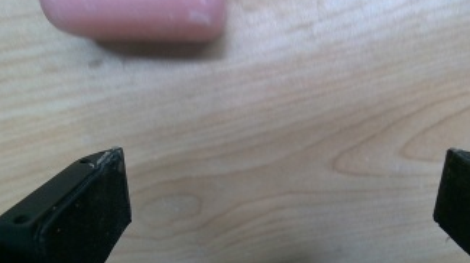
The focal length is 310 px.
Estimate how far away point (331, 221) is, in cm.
12.8
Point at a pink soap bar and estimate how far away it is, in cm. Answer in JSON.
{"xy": [103, 10], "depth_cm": 8.6}
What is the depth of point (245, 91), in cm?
11.9
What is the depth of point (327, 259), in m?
0.130
